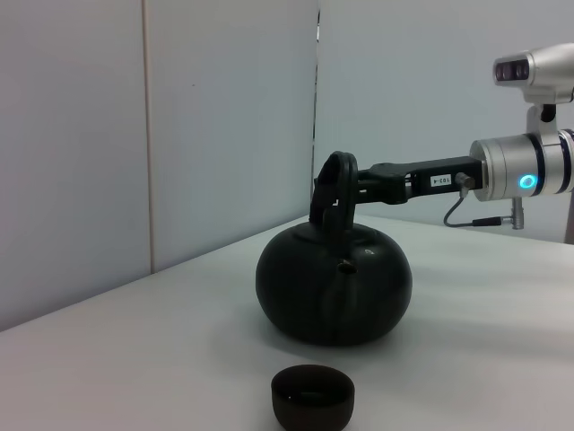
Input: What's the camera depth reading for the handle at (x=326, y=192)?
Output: Estimated at 45.3 centimetres.
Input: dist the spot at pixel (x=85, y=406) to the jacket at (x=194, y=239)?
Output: I can't spot any jacket.
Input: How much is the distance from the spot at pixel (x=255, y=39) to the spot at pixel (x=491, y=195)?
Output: Close to 40.9 centimetres.
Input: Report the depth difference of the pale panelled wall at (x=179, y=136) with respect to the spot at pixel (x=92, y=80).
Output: 11.6 centimetres more distance.
